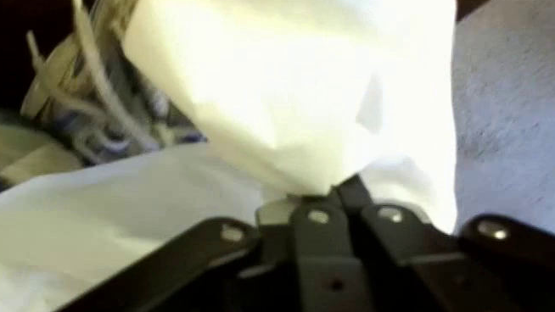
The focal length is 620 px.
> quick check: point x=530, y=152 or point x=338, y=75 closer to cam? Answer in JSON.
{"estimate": "point x=338, y=75"}
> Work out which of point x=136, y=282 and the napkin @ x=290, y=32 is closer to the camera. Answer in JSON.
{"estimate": "point x=136, y=282"}
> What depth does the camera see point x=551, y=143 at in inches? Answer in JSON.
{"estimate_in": 60.3}
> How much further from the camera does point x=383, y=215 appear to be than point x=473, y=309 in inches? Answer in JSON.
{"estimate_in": 1.3}
